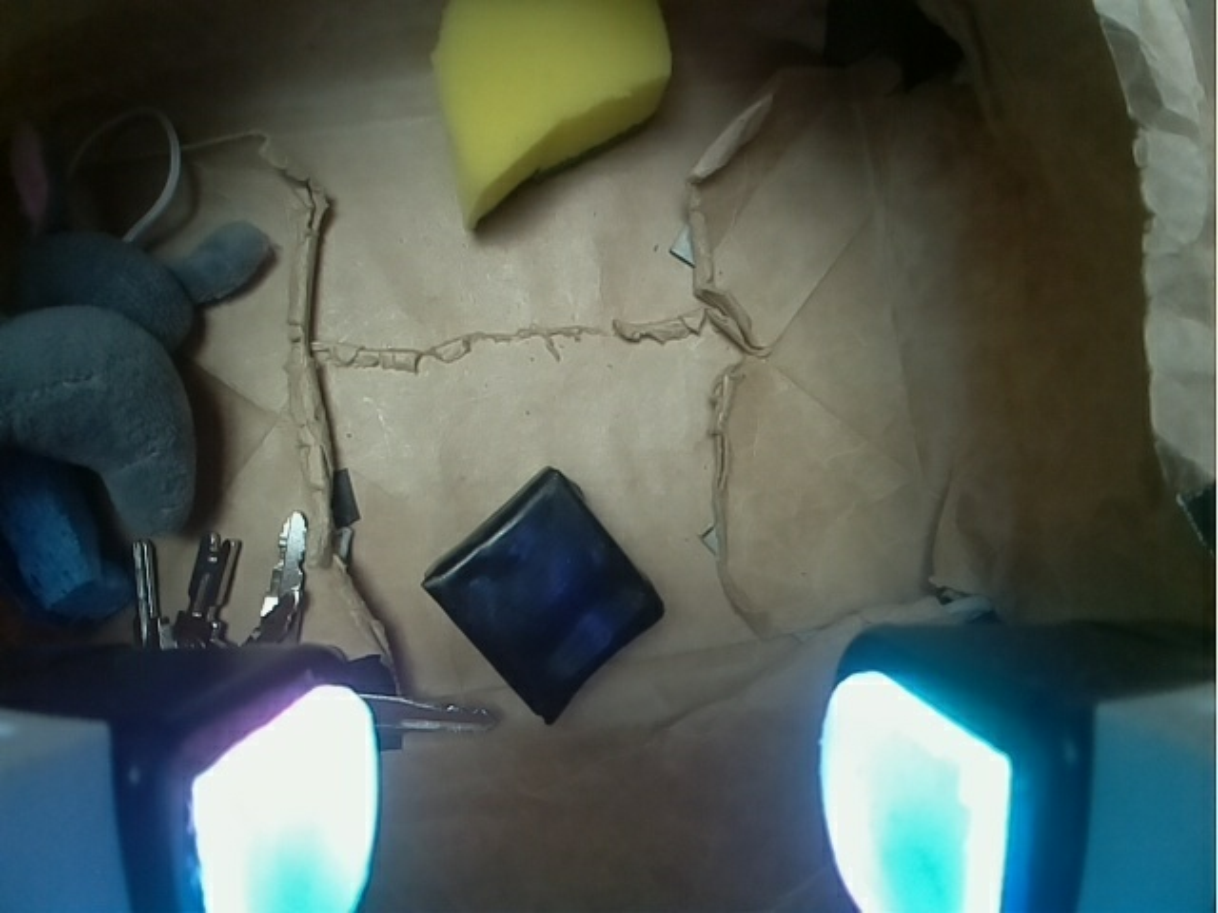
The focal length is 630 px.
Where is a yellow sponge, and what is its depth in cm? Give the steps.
Pixel: (543, 80)
Opposite edges: (445, 117), (669, 73)
Span in the image = sqrt((669 - 445)^2 + (117 - 73)^2) = 228 px
Real span: about 5.1 cm
Distance from the camera = focal length * real span / span in the image = 630 * 5.1 / 228 = 14.1 cm
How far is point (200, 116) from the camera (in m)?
0.150
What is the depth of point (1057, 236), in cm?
13.0
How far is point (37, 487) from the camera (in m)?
0.128
